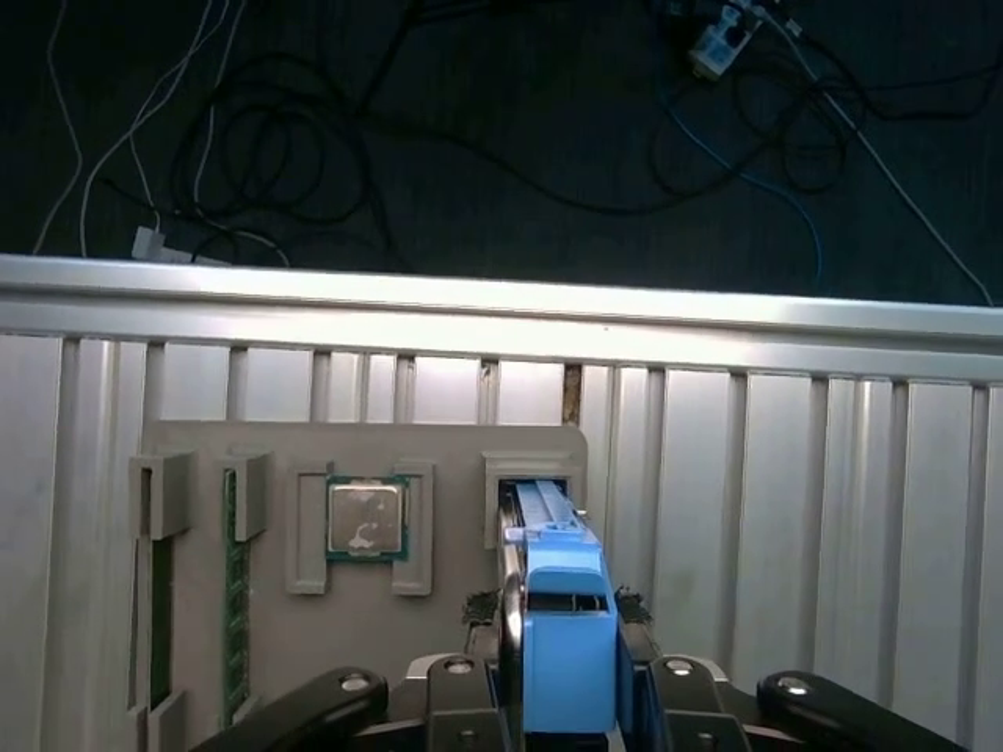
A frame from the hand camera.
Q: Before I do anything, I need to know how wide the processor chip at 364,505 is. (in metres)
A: 0.033 m
